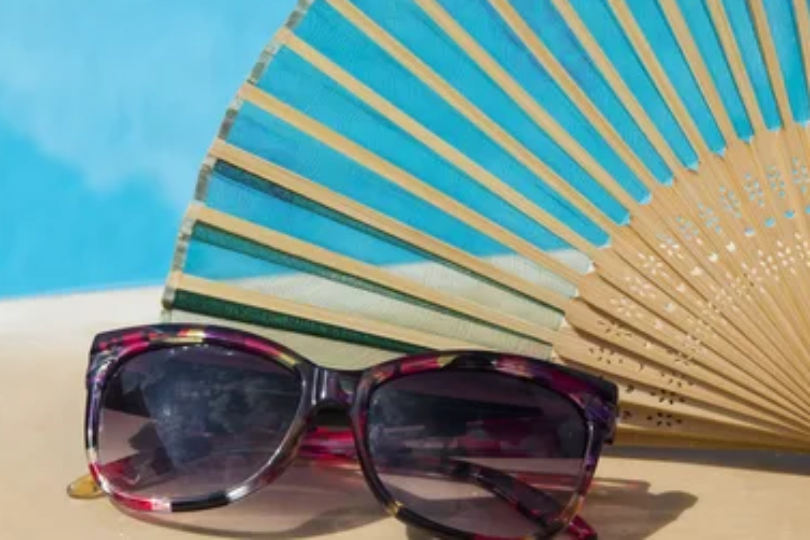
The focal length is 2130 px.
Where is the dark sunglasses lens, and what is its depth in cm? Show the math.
Pixel: (194, 420)
Edge pixels: (99, 448), (301, 390)
Span in the image = √((301 − 99)² + (448 − 390)²) = 210 px
Real span ≈ 5.5 cm
Distance from the camera = focal length × real span ÷ span in the image = 2130 × 5.5 ÷ 210 = 55.8 cm
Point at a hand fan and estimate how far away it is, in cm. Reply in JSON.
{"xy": [602, 104], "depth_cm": 58.0}
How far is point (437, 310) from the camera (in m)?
0.590
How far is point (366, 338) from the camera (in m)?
0.596
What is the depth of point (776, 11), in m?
0.565
